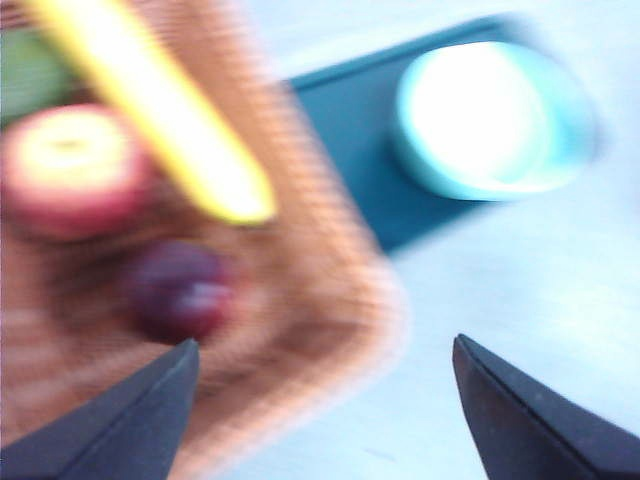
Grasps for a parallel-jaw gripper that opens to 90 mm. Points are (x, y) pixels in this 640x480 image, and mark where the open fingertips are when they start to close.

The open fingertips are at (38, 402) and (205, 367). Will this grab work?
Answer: No

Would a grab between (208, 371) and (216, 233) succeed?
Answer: Yes

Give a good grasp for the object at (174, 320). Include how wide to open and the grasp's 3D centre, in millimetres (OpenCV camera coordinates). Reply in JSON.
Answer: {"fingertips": [[105, 311], [252, 282]], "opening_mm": 77, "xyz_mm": [-79, 30, 249]}

